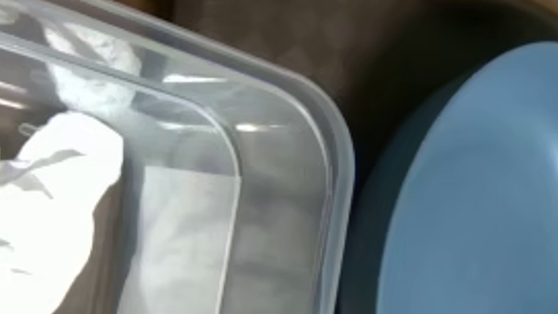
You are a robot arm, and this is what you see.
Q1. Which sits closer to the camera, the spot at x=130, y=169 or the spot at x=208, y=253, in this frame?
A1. spot at x=208, y=253

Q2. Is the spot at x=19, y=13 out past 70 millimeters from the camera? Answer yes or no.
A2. Yes

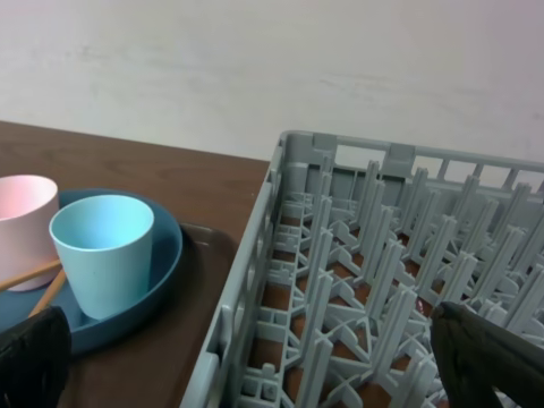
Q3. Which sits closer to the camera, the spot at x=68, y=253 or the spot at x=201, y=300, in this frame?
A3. spot at x=68, y=253

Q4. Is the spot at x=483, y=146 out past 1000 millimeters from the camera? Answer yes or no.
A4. No

